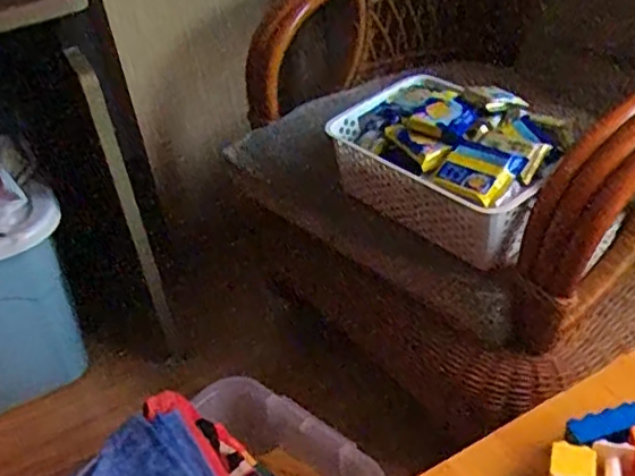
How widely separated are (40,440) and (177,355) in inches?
11.37

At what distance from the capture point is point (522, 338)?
0.84 meters

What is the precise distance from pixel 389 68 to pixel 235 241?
18.50 inches

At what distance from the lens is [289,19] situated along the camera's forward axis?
1208 mm

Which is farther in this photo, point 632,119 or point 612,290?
point 612,290

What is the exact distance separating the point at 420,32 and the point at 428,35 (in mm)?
19

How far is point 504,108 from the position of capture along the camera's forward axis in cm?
88.4

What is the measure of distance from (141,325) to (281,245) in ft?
1.03

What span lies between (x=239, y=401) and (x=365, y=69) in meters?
0.72

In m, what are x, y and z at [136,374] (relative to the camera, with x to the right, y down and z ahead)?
(-0.352, 0.266, 1.301)

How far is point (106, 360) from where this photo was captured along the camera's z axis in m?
1.29

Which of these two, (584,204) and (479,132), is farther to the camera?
(479,132)

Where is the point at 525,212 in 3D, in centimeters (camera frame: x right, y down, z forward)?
(24.7, -3.0, 79.3)

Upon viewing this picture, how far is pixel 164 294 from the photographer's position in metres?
1.35

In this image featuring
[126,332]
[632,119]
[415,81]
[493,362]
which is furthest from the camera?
[126,332]

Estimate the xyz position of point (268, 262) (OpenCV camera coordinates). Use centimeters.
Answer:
(-9.6, 4.8, 130.5)

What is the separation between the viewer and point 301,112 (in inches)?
47.19

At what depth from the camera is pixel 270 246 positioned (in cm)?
128.7

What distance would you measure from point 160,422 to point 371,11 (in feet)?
2.79

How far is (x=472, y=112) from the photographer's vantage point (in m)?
0.89

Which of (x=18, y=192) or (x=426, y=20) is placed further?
(x=426, y=20)

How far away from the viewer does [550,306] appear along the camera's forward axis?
0.80 meters

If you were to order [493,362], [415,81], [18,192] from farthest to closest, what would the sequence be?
[18,192], [415,81], [493,362]
